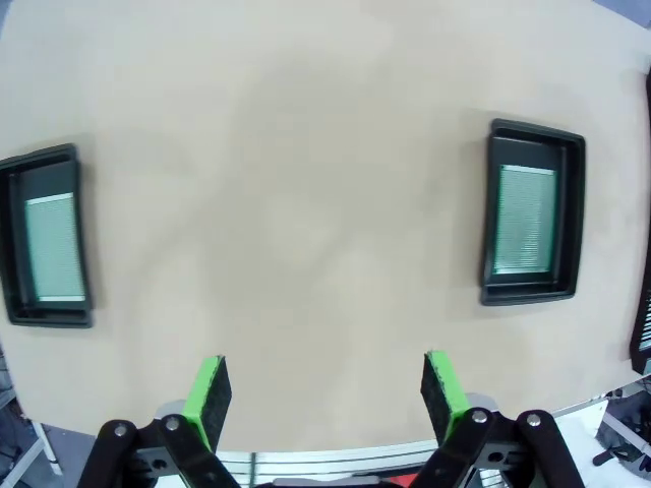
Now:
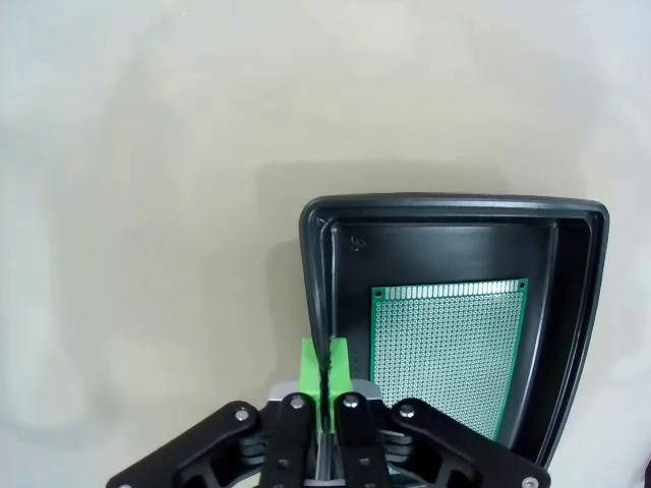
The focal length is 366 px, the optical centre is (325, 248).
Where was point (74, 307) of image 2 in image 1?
[357, 157]
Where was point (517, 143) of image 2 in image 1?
[548, 117]
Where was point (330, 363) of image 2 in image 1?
[499, 176]
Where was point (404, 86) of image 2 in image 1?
[510, 89]
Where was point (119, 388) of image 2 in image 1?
[371, 208]
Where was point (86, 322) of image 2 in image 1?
[363, 166]
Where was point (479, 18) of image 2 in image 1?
[536, 66]
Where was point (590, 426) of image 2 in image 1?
[590, 276]
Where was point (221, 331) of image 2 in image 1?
[437, 175]
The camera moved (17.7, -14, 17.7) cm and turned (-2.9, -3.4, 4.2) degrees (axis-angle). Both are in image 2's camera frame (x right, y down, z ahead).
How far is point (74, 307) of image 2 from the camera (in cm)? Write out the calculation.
In image 1: (357, 157)
Lens distortion: too large to triangulate
Estimated depth ≈ 16.1 cm
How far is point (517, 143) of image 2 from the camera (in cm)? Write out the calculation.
In image 1: (548, 117)
Lens distortion: too large to triangulate
Estimated depth ≈ 15.1 cm
